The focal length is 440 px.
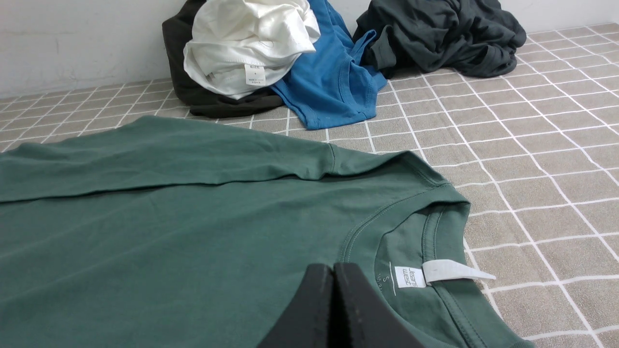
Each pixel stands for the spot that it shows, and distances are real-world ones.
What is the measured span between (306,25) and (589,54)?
402 mm

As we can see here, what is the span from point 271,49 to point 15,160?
0.34 metres

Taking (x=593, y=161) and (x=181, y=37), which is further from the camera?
(x=181, y=37)

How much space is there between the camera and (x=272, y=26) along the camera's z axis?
0.57 metres

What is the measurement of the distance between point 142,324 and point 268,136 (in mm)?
256

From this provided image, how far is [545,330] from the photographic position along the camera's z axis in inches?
10.79

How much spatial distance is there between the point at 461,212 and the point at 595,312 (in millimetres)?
118

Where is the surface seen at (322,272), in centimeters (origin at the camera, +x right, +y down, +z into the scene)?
(0.1, 2.2, 10.8)

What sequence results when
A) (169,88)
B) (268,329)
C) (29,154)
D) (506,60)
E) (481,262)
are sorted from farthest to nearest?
(169,88), (506,60), (29,154), (481,262), (268,329)

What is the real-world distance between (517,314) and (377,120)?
302 millimetres

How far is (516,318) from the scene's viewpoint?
28.3 centimetres

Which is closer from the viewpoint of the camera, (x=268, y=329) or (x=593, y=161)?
(x=268, y=329)

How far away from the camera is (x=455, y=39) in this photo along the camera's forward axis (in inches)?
24.63

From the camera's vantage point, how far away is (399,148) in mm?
473

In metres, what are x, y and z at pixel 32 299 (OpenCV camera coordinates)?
(-0.222, 0.092, 0.341)

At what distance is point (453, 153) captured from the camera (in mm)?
452

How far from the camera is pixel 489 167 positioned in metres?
0.42

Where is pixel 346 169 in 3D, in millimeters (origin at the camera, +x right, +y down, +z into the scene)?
(27, -12, 432)

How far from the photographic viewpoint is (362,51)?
0.61 metres

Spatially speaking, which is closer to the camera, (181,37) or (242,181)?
(242,181)

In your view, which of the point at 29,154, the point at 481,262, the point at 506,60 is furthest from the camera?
the point at 506,60

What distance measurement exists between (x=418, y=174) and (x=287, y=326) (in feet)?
1.14

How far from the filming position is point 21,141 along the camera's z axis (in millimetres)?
608
